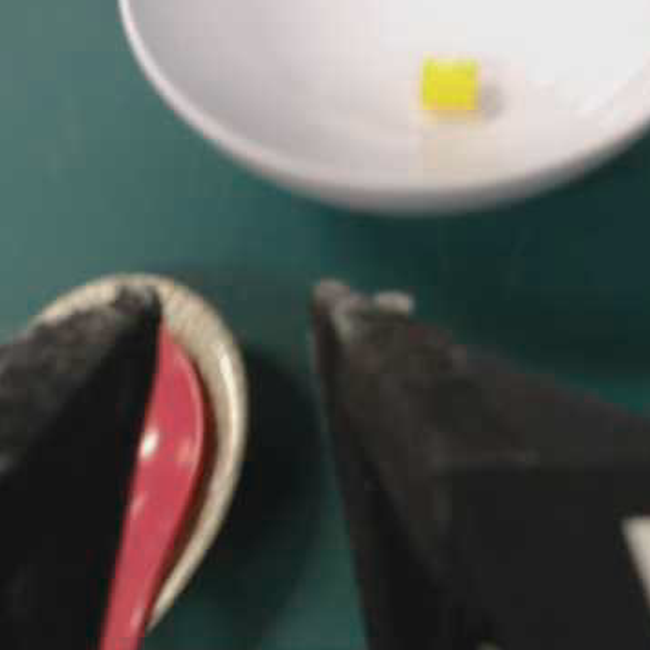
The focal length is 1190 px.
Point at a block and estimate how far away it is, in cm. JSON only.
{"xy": [449, 83], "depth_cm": 32.8}
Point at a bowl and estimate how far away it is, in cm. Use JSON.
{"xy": [227, 90], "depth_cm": 32.4}
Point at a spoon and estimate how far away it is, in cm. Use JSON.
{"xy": [156, 497], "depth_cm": 28.2}
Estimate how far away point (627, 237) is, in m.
0.326
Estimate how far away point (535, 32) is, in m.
0.348
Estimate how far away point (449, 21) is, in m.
0.357
